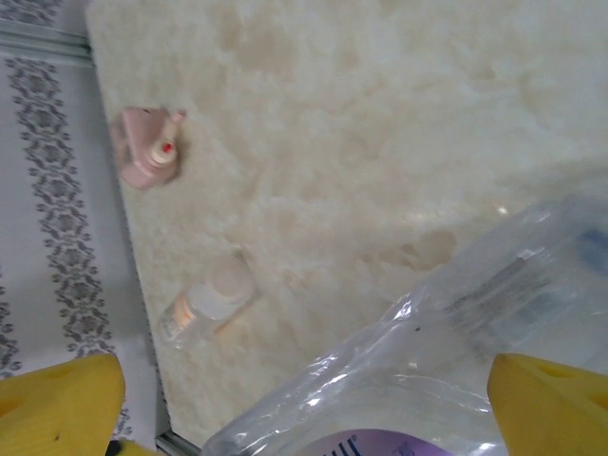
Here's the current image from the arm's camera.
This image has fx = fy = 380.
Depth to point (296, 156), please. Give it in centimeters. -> approximately 32.0 centimeters
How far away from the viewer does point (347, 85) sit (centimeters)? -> approximately 27.2 centimeters
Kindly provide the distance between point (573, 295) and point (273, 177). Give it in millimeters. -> approximately 243 millimeters
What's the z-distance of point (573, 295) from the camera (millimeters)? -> approximately 195 millimeters
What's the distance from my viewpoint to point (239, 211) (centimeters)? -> approximately 39.0 centimeters
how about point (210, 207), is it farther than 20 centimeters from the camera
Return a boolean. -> true
